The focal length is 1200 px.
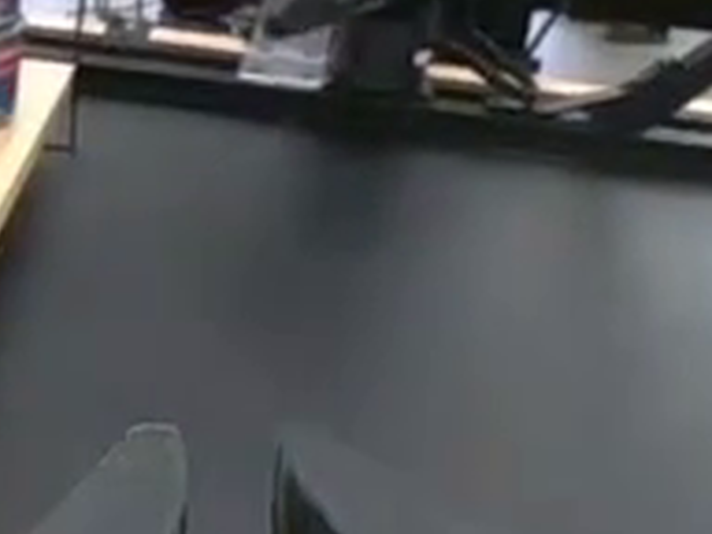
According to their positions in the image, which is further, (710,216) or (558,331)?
(710,216)

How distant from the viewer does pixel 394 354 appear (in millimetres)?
491

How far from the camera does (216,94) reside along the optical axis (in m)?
0.749

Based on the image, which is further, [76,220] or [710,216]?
[710,216]

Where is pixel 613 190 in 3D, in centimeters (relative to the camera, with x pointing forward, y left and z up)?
(71.3, -13.8, 4.2)

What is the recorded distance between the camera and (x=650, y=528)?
0.411 m

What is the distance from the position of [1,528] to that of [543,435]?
0.664 feet

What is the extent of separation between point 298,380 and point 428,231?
0.570 feet

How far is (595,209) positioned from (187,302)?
0.265m

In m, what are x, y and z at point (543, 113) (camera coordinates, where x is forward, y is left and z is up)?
(0.770, -0.108, 0.093)

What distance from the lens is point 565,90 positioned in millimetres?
823

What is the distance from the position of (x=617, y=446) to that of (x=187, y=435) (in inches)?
6.12

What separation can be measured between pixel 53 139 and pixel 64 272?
164 mm

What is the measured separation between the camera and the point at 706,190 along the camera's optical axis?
2.419 feet

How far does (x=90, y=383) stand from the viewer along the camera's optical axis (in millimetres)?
428

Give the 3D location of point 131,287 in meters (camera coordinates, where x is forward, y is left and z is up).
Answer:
(0.502, 0.096, -0.009)

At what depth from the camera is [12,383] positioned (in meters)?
0.418

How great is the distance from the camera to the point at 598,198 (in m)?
0.696

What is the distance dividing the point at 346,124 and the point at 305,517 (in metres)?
0.667

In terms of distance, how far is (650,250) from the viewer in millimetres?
637
